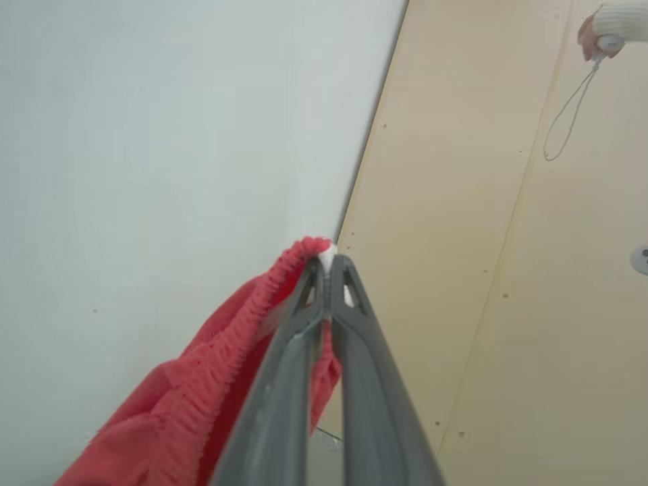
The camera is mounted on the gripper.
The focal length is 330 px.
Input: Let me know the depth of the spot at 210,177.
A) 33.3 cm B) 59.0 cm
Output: B
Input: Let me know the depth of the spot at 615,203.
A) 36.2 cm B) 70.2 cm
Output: B
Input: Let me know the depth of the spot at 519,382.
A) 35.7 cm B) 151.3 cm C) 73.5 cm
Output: C
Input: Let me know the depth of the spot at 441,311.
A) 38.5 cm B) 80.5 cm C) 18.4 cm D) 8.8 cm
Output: B
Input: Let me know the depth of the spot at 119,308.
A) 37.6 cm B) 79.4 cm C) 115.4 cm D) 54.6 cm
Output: D
